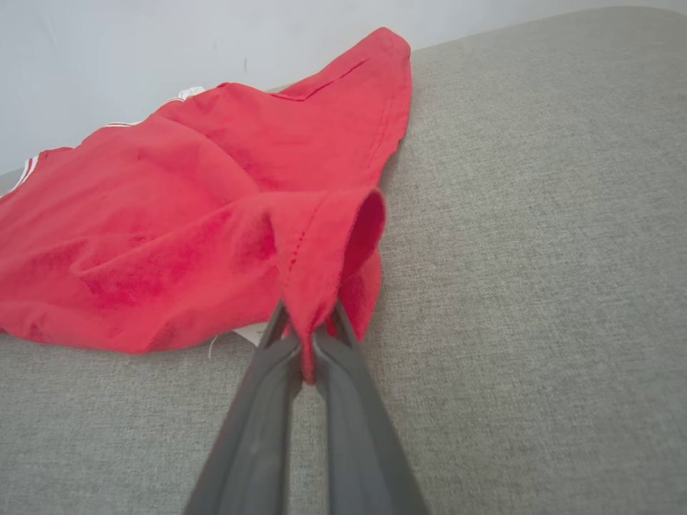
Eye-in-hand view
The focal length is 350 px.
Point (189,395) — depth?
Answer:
139 millimeters.
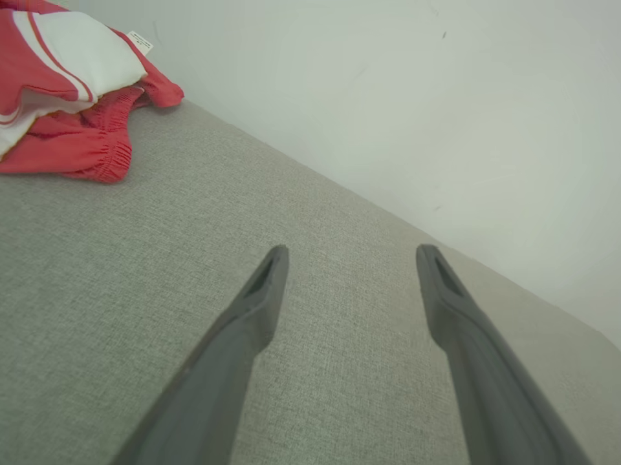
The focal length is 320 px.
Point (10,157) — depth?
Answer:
225 millimeters.
